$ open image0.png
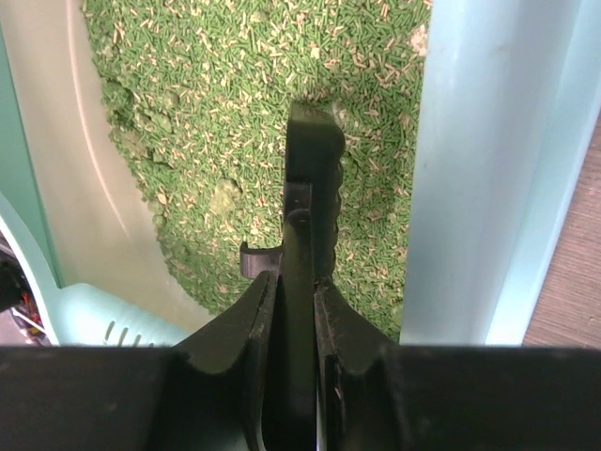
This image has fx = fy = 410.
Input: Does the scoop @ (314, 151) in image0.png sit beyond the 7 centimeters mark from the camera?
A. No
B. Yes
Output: B
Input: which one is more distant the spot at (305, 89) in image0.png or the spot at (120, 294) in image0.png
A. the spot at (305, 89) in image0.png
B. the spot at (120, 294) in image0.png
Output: B
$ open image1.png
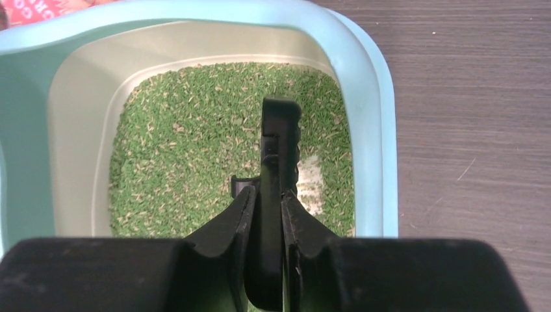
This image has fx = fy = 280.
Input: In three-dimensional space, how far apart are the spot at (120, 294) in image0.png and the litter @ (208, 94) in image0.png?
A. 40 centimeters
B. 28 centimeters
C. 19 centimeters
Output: C
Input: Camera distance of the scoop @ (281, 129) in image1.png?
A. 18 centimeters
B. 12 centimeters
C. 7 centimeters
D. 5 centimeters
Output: A
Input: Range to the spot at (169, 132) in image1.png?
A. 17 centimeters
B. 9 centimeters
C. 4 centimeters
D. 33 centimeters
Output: D
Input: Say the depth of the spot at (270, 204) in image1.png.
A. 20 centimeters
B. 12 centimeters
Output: B
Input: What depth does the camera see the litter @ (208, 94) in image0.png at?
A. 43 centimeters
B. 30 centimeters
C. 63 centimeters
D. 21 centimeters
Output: B
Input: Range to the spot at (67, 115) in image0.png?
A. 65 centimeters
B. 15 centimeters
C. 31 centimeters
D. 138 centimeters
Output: C
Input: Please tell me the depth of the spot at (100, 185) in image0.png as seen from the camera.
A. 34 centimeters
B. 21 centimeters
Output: A
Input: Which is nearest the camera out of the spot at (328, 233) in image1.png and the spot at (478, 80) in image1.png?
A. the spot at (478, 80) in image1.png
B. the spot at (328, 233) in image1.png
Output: B
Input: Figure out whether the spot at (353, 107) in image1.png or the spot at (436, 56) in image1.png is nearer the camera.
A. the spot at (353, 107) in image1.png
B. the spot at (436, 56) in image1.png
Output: A
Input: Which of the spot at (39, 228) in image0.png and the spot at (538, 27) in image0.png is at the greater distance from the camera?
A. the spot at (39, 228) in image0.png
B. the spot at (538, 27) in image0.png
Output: A
